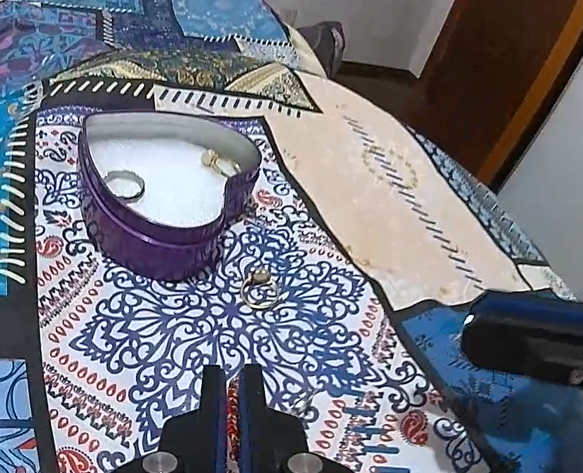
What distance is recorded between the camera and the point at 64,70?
36.6 centimetres

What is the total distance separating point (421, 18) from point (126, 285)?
90.16 inches

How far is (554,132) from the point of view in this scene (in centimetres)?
104.4

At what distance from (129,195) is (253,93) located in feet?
0.64

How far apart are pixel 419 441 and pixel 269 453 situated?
0.11 m

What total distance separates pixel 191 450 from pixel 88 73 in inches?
11.38

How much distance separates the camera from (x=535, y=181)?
112.1 cm

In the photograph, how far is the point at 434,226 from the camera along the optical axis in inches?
12.73

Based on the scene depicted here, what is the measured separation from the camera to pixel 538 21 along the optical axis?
1.48 m

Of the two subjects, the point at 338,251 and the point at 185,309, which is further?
the point at 338,251

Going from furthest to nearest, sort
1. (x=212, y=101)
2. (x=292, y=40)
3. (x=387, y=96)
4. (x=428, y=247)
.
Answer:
(x=387, y=96), (x=292, y=40), (x=212, y=101), (x=428, y=247)

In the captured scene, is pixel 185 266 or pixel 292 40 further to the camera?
pixel 292 40

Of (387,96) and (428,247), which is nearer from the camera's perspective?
(428,247)

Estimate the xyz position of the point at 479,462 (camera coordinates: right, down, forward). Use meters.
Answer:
(0.084, 0.093, 0.156)

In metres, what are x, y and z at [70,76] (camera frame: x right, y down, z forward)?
(-0.158, -0.122, 0.277)

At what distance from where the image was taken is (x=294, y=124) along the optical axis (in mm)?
353

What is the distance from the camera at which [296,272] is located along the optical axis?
0.23 m

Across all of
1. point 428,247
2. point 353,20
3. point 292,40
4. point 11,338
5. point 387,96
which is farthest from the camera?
point 387,96

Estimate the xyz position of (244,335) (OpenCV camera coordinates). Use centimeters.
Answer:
(-2.1, 4.4, 18.9)

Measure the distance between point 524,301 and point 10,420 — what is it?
186 mm

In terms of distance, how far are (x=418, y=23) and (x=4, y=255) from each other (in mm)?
2311

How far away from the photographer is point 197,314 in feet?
0.62

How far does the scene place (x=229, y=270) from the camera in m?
0.22
